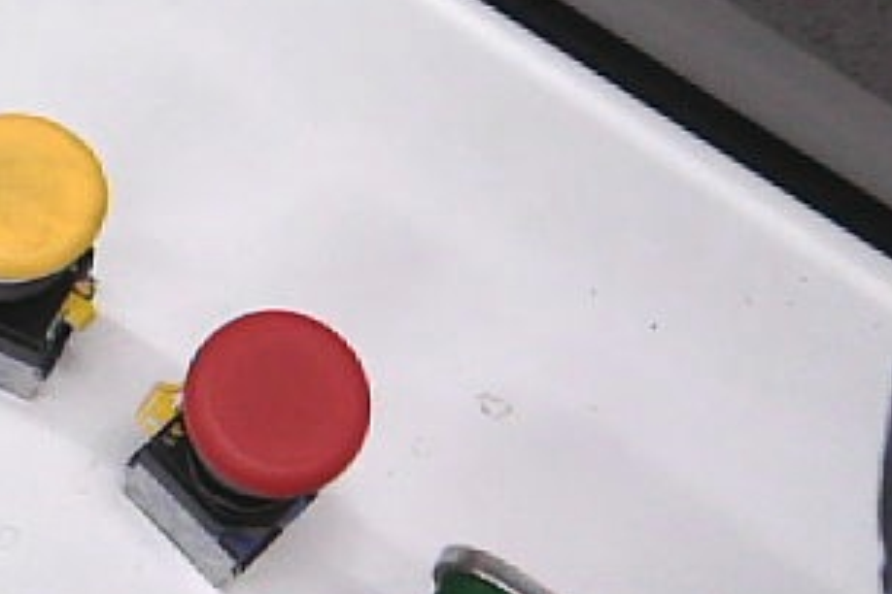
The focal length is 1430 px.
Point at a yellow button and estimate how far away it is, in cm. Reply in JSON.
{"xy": [13, 187], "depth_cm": 29.5}
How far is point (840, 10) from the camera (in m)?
0.383
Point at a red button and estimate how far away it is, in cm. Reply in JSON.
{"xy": [278, 397], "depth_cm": 28.6}
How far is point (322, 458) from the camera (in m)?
0.282
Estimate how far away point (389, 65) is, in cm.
43.0
